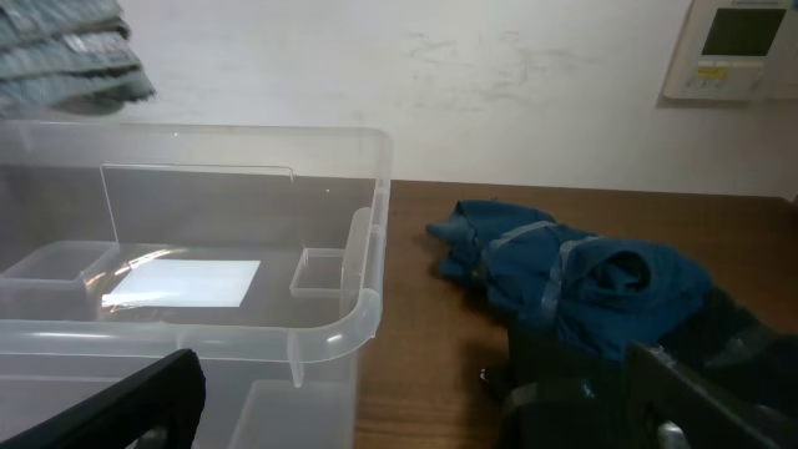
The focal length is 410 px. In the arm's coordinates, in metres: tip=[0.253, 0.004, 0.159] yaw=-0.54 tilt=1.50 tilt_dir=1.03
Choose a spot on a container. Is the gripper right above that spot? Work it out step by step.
Container: at (192, 235)
Going straight down, the gripper lands: below the image
Error right in the image: about -0.218 m
Error up in the image: about 0.307 m
Image right, in the arm's axes = (cos(yaw), sin(yaw)) = (cos(-0.54), sin(-0.54)) = (0.858, -0.514)
Image up, in the arm's axes = (-sin(yaw), cos(yaw)) = (0.514, 0.858)
Move = error right * image right + error up * image up = -0.218 * (0.858, -0.514) + 0.307 * (0.514, 0.858) = (-0.029, 0.375) m
Target = tip + move = (0.253, 0.004) + (-0.029, 0.375) = (0.224, 0.379) m
Distance to move = sqrt((-0.029)^2 + 0.375^2) = 0.376 m
Lined up (within 0.02 m)? 0.376 >= 0.02, so no
